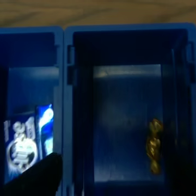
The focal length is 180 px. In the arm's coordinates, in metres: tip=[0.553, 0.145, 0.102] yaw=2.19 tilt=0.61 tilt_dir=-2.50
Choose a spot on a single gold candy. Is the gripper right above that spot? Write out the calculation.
Single gold candy: pixel (153, 146)
Where the gripper would land: (119, 136)
Gap right in the picture ~ 0.037 m
Gap up in the picture ~ -0.008 m
Picture right, in the arm's axes = (cos(yaw), sin(yaw)) = (cos(2.19), sin(2.19)) = (-0.580, 0.814)
Picture up, in the arm's axes = (-sin(yaw), cos(yaw)) = (-0.814, -0.580)
Move = gap right * picture right + gap up * picture up = 0.037 * (-0.580, 0.814) + (-0.008) * (-0.814, -0.580) = (-0.015, 0.035) m
Target = tip + move = (0.553, 0.145) + (-0.015, 0.035) = (0.538, 0.180) m
Length of the move = sqrt((-0.015)**2 + 0.035**2) = 0.038 m
Lined up (within 0.02 m)? 0.038 >= 0.02, so no
